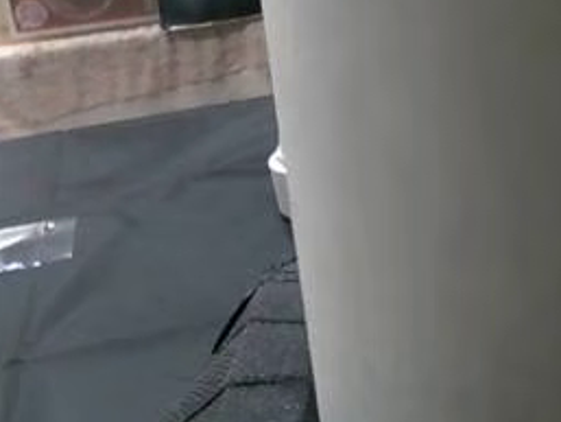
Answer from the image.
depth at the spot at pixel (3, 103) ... 110.1 cm
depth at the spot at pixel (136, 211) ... 61.8 cm
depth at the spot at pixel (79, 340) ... 49.1 cm
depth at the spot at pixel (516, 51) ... 5.2 cm
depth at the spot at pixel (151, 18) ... 111.6 cm
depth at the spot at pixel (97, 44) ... 109.1 cm
